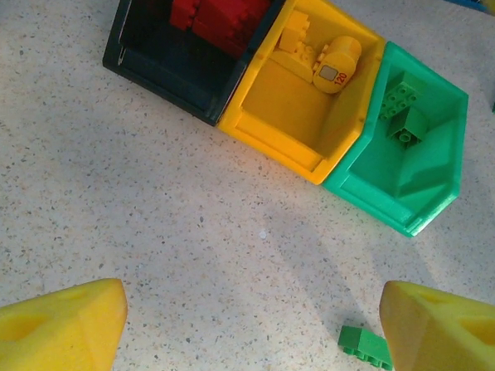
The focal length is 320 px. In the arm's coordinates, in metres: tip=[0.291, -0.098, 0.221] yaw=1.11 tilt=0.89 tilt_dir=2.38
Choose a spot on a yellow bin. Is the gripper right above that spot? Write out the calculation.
Yellow bin: pixel (303, 127)
Spot straight below the gripper: (168, 299)
Offset right in the picture ≈ 0.136 m
Offset up in the picture ≈ 0.191 m
Picture right, in the arm's axes = (cos(yaw), sin(yaw)) = (cos(1.11), sin(1.11)) = (0.445, 0.896)
Picture up, in the arm's axes = (-sin(yaw), cos(yaw)) = (-0.896, 0.445)
Move = offset right × picture right + offset up × picture up = 0.136 × (0.445, 0.896) + 0.191 × (-0.896, 0.445) = (-0.111, 0.207) m
New position = tip + move = (0.291, -0.098) + (-0.111, 0.207) = (0.180, 0.109) m
Length of the move = √((-0.111)² + 0.207²) = 0.235 m
Lined up (within 0.02 m)? 0.235 ≥ 0.02, so no
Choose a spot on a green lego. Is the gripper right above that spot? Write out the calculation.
Green lego: pixel (359, 343)
Spot straight below the gripper: (168, 299)
Offset right in the picture ≈ 0.168 m
Offset up in the picture ≈ -0.035 m
Picture right, in the arm's axes = (cos(yaw), sin(yaw)) = (cos(1.11), sin(1.11)) = (0.445, 0.896)
Picture up, in the arm's axes = (-sin(yaw), cos(yaw)) = (-0.896, 0.445)
Move = offset right × picture right + offset up × picture up = 0.168 × (0.445, 0.896) + (-0.035) × (-0.896, 0.445) = (0.106, 0.135) m
New position = tip + move = (0.291, -0.098) + (0.106, 0.135) = (0.397, 0.037) m
Length of the move = √(0.106² + 0.135²) = 0.172 m
Lined up (within 0.02 m)? 0.172 ≥ 0.02, so no
